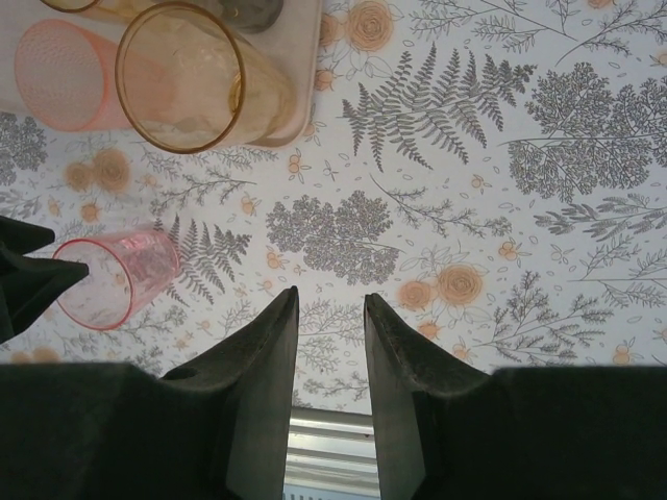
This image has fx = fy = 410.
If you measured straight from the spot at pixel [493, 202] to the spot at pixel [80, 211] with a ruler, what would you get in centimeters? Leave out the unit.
42.1
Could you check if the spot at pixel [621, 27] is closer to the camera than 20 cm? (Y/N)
N
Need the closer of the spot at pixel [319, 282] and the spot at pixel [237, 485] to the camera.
spot at pixel [237, 485]
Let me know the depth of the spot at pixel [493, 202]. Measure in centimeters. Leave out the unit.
35.3
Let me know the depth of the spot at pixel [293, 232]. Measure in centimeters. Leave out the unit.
39.7
